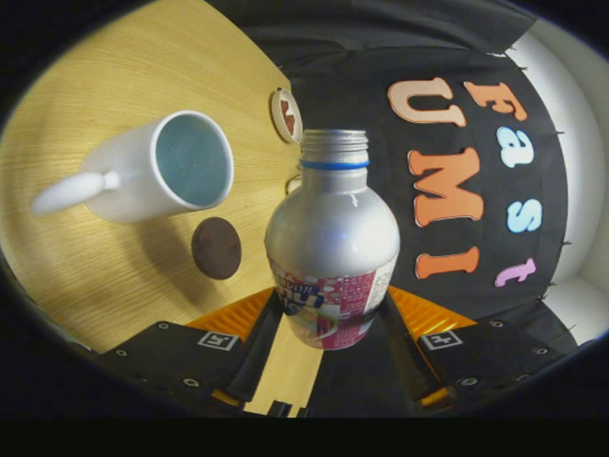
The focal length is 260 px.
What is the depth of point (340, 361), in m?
0.813
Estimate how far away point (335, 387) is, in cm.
73.5
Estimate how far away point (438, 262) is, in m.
0.786
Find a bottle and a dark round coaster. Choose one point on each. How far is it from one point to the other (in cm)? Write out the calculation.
Bottle: at (333, 237), depth ≈ 9.5 cm
Dark round coaster: at (216, 247), depth ≈ 29.4 cm
Gap across the image ≈ 16.0 cm
Depth gap = 29.4 - 9.5 = 19.9 cm
Straight-line distance = √(gap across the image² + depth gap²) = √(16.0² + 19.9²) = 25.5 cm
